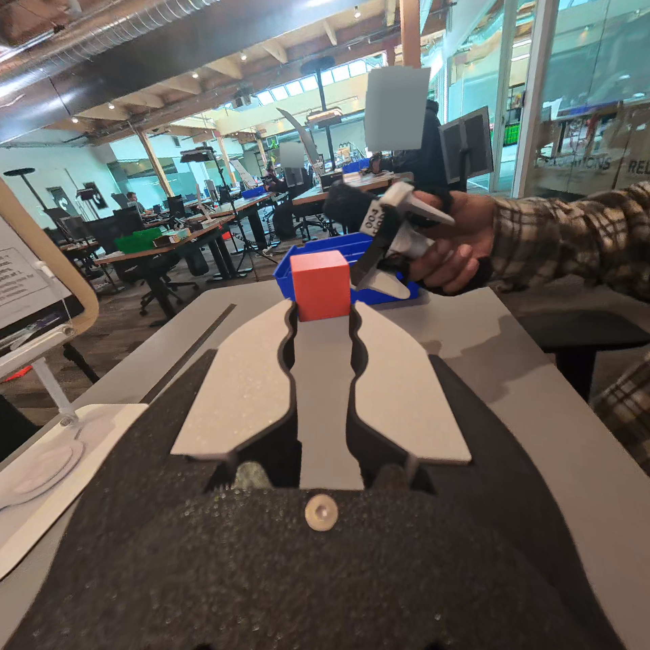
camera range to the red cube at pixel <321, 284> - 4.8 inches.
measured depth of the surface at <596, 502> - 8.4 inches.
nearest to cam (the surface at <42, 123>|the plaid sleeve at pixel <569, 239>) - The plaid sleeve at pixel <569, 239>.
